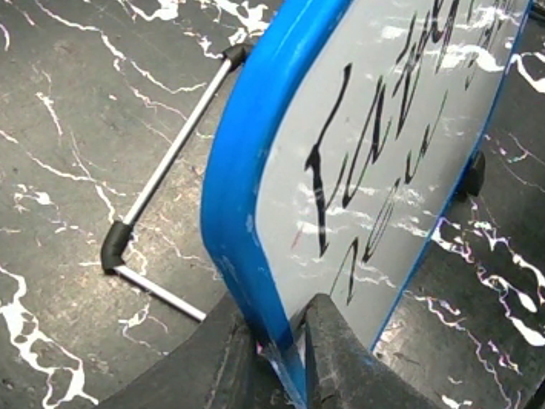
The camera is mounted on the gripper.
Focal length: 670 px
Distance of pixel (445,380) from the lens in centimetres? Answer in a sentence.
The camera sees pixel (445,380) at a depth of 37.6 cm.
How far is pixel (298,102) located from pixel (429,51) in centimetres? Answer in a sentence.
From pixel (298,102) to pixel (429,51) it is 6.6 cm.
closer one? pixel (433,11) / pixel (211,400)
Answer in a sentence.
Of pixel (433,11) and pixel (211,400), the camera is closer to pixel (211,400).
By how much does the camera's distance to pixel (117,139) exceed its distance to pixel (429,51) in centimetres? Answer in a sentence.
From the viewpoint, pixel (117,139) is farther than pixel (429,51) by approximately 23.7 cm.
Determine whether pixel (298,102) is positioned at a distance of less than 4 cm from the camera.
No.
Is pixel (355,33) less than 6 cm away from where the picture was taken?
No.
